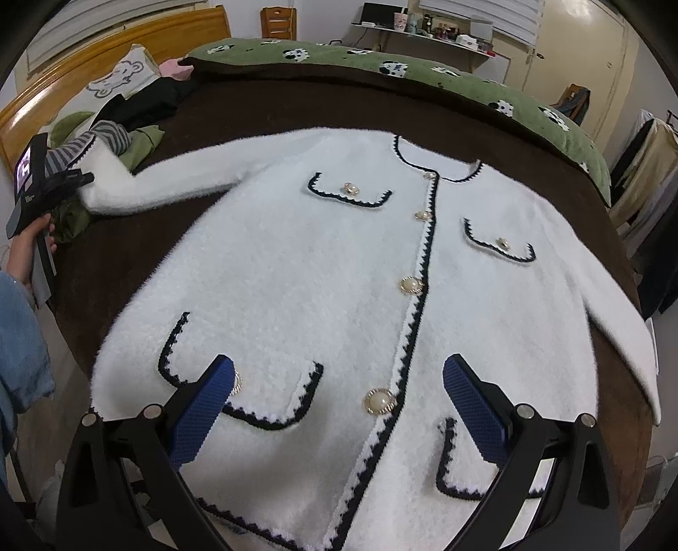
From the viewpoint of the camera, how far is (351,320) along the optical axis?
0.683 ft

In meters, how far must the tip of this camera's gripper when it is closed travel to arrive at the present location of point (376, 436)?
0.072

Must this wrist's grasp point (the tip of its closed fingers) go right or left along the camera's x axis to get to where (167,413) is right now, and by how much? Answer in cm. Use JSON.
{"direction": "left", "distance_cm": 5.7}

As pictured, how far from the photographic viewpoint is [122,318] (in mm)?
175

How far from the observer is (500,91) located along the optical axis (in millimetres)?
548

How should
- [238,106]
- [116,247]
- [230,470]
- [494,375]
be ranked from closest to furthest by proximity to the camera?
[230,470]
[494,375]
[116,247]
[238,106]

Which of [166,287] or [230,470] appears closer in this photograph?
[230,470]

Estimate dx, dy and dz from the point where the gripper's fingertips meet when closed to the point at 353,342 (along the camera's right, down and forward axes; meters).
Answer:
(0.011, 0.009, 0.067)

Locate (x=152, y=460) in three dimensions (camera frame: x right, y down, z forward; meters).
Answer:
(-0.048, 0.046, 0.043)

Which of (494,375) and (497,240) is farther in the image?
(497,240)

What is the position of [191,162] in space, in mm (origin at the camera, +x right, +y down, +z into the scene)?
(-245, -203, 355)

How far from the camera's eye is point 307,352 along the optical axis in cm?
19.0

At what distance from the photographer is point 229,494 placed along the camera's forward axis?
0.404ft

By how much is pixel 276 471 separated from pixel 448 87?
91.8 cm

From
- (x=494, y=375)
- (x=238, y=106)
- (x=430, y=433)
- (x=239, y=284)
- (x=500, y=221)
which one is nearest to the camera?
(x=430, y=433)

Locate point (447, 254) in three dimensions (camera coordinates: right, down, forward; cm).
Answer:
(11.7, -3.1, 26.0)

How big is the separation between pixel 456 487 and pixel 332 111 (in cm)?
68.4

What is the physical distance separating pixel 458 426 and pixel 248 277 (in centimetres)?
21.4

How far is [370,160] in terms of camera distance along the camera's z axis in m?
0.371

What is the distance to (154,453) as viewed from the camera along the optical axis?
0.045m

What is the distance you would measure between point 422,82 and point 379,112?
0.254 meters

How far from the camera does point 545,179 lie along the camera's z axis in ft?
1.443

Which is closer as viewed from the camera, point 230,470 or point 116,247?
point 230,470

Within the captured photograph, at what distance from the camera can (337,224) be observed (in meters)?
0.275

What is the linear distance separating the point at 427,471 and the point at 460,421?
0.149ft

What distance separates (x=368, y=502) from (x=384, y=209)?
290mm

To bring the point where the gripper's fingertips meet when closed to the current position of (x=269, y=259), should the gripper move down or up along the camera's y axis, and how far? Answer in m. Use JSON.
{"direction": "up", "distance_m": 0.059}
